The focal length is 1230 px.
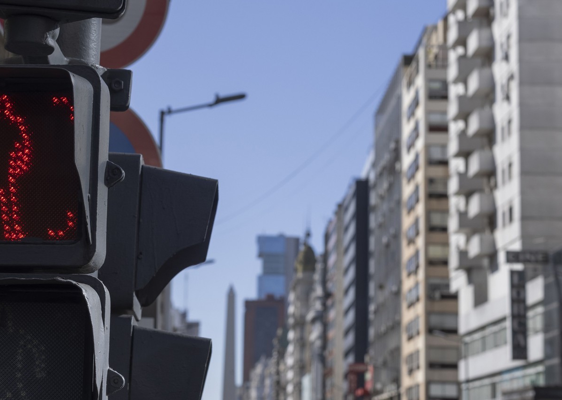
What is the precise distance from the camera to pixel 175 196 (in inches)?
138

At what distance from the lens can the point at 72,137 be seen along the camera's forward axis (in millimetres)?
2891

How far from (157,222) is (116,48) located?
464 cm

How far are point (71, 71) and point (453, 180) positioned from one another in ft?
236

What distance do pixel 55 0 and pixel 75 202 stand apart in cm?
53

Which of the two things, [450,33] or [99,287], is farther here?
[450,33]

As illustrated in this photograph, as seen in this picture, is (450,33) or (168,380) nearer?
(168,380)

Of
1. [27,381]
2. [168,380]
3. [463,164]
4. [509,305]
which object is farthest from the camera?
[463,164]

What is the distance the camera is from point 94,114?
9.56 feet

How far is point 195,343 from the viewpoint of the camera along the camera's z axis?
345 centimetres

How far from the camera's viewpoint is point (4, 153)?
9.60 ft

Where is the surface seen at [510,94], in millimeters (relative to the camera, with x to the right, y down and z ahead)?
(12190, -5597, 65242)

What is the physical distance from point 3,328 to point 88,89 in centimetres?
60

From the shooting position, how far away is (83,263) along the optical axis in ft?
9.35

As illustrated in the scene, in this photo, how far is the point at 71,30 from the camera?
3440 millimetres

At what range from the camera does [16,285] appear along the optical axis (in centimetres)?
279

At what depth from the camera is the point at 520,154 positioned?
62934 mm

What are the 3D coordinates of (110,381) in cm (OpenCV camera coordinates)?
(-43, 46, 308)

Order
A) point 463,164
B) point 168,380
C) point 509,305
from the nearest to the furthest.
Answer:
point 168,380 < point 509,305 < point 463,164

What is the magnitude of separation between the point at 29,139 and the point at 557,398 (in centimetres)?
5358

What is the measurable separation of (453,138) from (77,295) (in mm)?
72345

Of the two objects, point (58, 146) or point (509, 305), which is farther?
point (509, 305)

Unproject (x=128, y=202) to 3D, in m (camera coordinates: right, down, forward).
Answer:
(-0.43, 0.01, 3.47)
